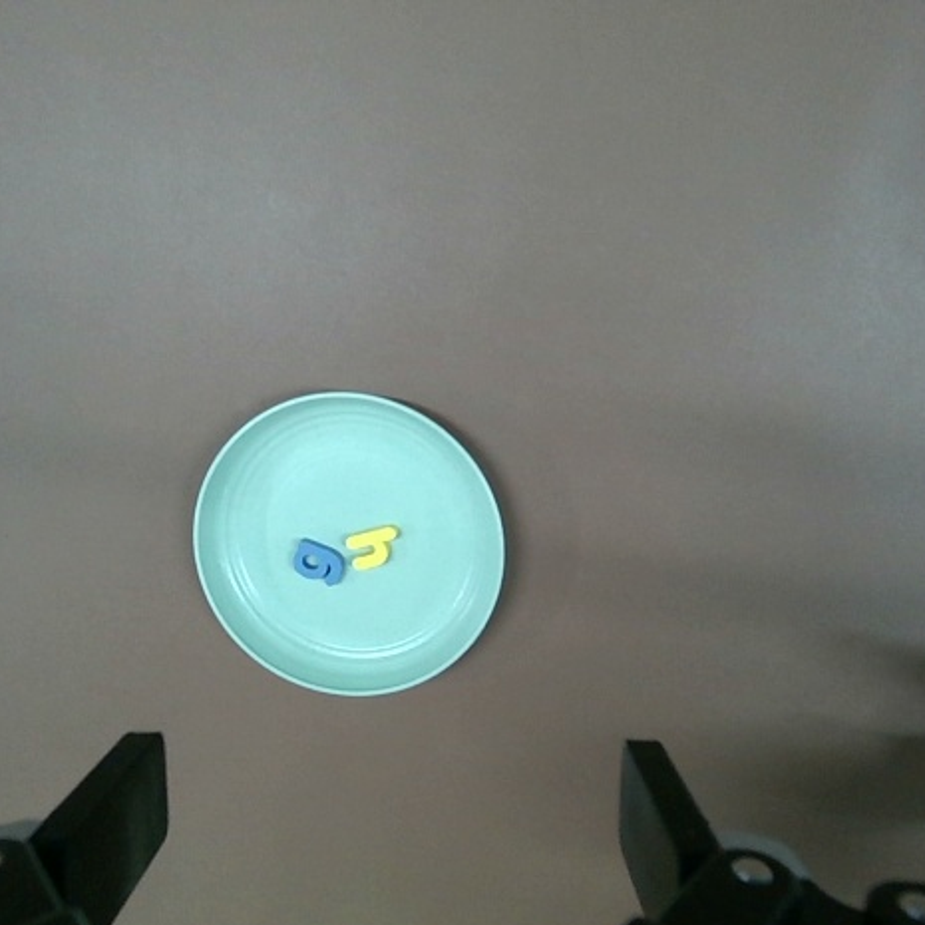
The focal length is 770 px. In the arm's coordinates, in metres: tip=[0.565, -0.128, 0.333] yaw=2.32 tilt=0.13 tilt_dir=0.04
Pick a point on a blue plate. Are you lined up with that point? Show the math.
Blue plate: pixel (333, 466)
Where the gripper would land: (470, 490)
Offset right in the picture ≈ -0.088 m
Offset up in the picture ≈ 0.014 m
Picture right, in the arm's axes = (cos(yaw), sin(yaw)) = (cos(2.32), sin(2.32)) = (-0.681, 0.732)
Picture up, in the arm's axes = (-sin(yaw), cos(yaw)) = (-0.732, -0.681)
Move = offset right * picture right + offset up * picture up = -0.088 * (-0.681, 0.732) + 0.014 * (-0.732, -0.681) = (0.050, -0.074) m
Goal = tip + move = (0.565, -0.128) + (0.050, -0.074) = (0.615, -0.202) m
Length of the move = sqrt(0.050^2 + (-0.074)^2) = 0.089 m
Lined up (within 0.02 m)? 0.089 >= 0.02, so no
